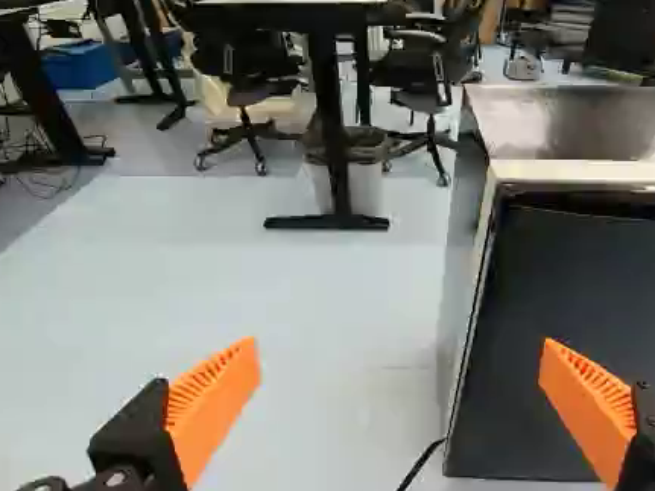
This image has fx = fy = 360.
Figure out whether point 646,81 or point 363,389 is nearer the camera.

Closer: point 363,389

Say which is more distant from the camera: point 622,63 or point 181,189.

Probably point 622,63.

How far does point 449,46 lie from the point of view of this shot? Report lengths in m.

Point 449,46 sits about 1.48 m away.

